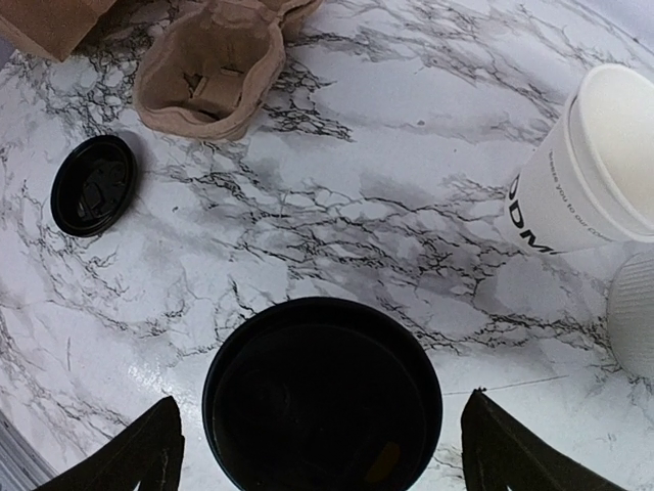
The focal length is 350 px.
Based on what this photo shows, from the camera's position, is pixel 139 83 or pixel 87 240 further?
pixel 87 240

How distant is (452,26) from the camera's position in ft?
0.90

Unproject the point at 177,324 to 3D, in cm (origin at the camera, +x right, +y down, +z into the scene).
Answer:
(-10.2, 5.9, 23.6)

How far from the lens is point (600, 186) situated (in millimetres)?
114

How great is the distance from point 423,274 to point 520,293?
0.07m

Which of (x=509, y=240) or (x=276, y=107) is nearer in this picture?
(x=509, y=240)

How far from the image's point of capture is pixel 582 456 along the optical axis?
187mm

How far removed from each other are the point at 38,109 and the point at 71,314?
25.4 centimetres

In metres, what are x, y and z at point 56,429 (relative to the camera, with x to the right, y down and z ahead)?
(-0.235, 0.167, 0.225)

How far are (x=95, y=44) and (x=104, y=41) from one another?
1.5 centimetres

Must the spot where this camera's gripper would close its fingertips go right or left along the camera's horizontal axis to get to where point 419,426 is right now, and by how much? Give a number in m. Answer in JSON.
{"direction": "right", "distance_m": 0.031}

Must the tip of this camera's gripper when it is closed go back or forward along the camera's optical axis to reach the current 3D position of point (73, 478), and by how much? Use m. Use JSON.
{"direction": "back", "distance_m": 0.044}

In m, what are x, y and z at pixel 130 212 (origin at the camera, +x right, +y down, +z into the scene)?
(-0.153, -0.025, 0.259)

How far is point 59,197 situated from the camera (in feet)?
0.81

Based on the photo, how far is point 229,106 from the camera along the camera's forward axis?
25.4 centimetres

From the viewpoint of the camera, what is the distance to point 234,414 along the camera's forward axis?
107 mm

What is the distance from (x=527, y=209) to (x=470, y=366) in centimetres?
11.0

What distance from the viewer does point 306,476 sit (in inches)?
3.92

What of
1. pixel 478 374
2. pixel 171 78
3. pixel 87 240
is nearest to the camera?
pixel 478 374

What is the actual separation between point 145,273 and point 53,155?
0.600 ft

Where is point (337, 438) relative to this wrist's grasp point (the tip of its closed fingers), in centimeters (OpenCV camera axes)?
(0.5, 1.1, 0.8)

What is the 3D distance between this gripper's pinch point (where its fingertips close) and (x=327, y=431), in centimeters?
1.3

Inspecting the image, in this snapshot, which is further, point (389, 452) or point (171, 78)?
point (171, 78)

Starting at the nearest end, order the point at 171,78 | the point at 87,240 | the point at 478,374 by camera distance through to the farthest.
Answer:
the point at 478,374, the point at 171,78, the point at 87,240

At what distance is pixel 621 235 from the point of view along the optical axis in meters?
0.12

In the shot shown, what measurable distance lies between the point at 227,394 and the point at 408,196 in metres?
0.18

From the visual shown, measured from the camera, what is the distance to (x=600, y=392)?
0.20 m
